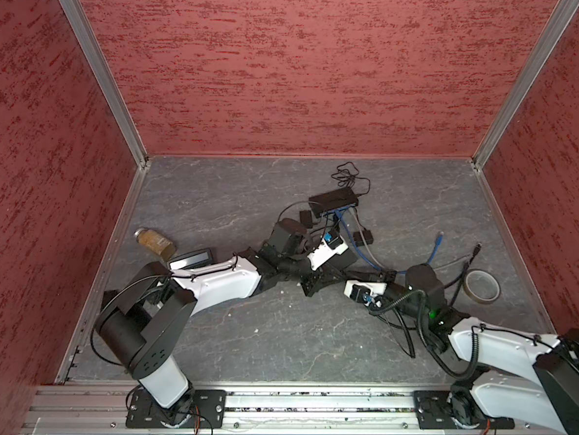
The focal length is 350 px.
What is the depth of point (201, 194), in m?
1.133
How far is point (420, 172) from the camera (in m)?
1.215
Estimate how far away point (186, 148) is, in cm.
124.6
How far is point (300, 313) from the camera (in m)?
0.891
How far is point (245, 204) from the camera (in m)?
1.111
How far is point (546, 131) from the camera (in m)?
0.957
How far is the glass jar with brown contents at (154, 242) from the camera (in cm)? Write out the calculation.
True size ≈ 12.9 cm
Opposite edges: (135, 230), (173, 254)
Apparent size = √((173 - 135)² + (254 - 230)²) = 45 px
Depth = focal length · true size / apparent size = 350 · 12.9 / 45 = 100.3 cm
